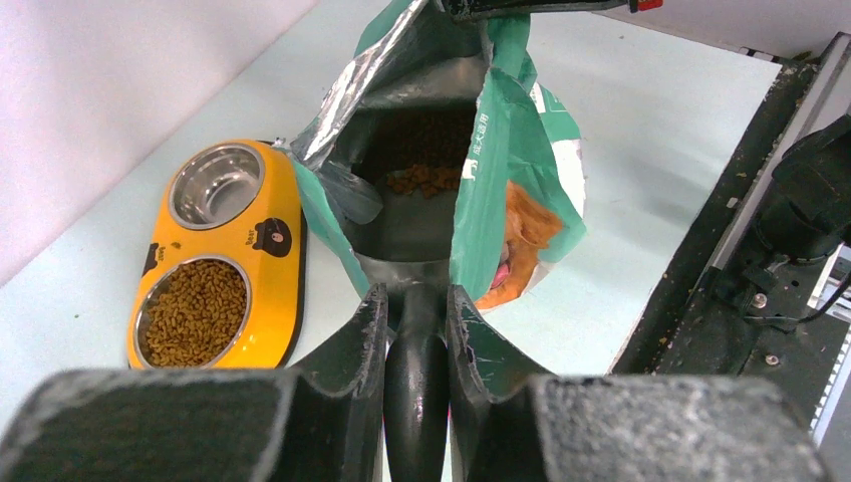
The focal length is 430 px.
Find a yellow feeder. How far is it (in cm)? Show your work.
Location: (229, 220)
Opposite edges: (149, 252), (303, 260)
Size in pixels = √((303 - 149)² + (260 - 252)²) = 154 px
Real size ≈ 18.9 cm
Distance from the camera = focal length × real size / size in pixels = 430 × 18.9 / 154 = 52.8 cm
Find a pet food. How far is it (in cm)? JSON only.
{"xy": [196, 313], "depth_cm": 47.1}
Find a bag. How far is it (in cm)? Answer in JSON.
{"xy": [433, 62], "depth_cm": 21.9}
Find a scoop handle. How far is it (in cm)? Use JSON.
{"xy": [417, 358], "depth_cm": 11.2}
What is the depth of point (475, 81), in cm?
22.0
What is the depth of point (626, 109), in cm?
54.8
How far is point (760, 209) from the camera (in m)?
0.443
